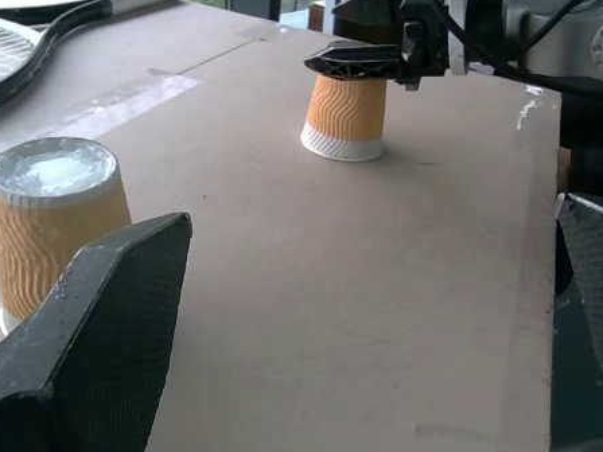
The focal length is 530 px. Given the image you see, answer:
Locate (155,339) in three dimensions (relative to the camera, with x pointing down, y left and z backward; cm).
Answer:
(1.7, 2.2, -8.2)

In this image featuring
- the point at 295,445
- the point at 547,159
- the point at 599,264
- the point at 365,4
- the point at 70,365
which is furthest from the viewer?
the point at 547,159

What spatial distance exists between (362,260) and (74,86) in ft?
1.107

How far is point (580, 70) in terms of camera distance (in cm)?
31.2

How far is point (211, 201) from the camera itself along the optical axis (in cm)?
36.4

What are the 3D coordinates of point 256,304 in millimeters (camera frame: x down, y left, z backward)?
(41, 24, -285)

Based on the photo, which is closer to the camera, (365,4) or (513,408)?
(513,408)

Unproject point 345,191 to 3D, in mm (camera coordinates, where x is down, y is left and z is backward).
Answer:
(-26, -33, -393)

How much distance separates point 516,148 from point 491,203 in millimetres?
123

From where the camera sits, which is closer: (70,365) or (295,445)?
(70,365)

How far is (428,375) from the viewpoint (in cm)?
25.6

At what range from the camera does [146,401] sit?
78 millimetres

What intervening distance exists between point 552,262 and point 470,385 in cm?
13.0

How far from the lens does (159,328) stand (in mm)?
84

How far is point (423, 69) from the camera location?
36.1 cm

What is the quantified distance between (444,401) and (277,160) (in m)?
0.237

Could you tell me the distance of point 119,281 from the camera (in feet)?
0.238

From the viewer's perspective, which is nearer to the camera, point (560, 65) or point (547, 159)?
point (560, 65)

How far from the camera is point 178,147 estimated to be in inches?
16.73

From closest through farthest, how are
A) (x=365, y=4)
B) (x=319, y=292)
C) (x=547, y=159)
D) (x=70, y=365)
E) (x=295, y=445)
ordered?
1. (x=70, y=365)
2. (x=295, y=445)
3. (x=319, y=292)
4. (x=365, y=4)
5. (x=547, y=159)

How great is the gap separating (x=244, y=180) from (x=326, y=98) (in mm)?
92

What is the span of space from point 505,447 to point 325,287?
0.401 ft

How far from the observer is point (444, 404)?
244 millimetres
